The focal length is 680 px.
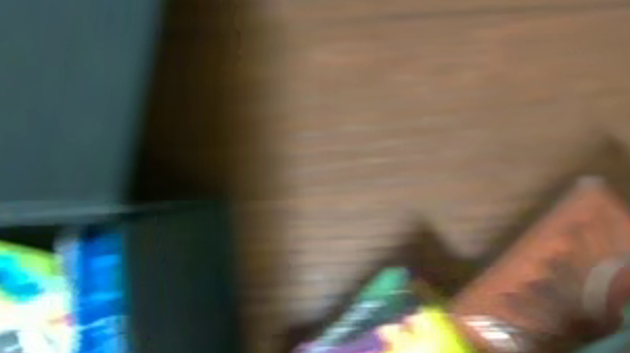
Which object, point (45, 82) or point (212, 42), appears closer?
point (45, 82)

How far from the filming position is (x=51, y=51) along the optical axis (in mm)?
274

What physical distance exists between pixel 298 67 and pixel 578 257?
0.448 ft

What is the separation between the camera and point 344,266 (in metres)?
0.29

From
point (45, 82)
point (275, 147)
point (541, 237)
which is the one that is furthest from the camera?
point (275, 147)

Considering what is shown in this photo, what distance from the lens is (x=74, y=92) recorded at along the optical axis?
257 millimetres

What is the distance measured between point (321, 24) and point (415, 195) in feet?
0.27

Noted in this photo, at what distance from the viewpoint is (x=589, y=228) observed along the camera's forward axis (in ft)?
0.77

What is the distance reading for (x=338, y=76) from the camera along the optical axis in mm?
283

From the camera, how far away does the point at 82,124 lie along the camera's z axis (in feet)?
0.82

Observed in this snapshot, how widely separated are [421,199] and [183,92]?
0.11 meters

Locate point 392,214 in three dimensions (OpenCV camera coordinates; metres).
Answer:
(0.033, 0.016, 0.279)

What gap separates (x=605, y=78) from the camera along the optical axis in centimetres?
25.0

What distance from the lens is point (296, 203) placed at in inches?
11.49

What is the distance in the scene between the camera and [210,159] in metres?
0.30

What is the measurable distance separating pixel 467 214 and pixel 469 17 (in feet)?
0.26

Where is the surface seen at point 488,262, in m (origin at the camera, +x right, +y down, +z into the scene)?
(0.071, 0.035, 0.269)

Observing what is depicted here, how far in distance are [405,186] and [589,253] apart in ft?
0.26

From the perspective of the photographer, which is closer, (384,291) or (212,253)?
(384,291)

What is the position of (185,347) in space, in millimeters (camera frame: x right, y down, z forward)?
(-47, 64, 262)

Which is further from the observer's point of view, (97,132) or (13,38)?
(13,38)

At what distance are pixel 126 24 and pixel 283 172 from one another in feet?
0.27

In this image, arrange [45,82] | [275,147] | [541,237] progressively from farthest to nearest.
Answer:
1. [275,147]
2. [45,82]
3. [541,237]
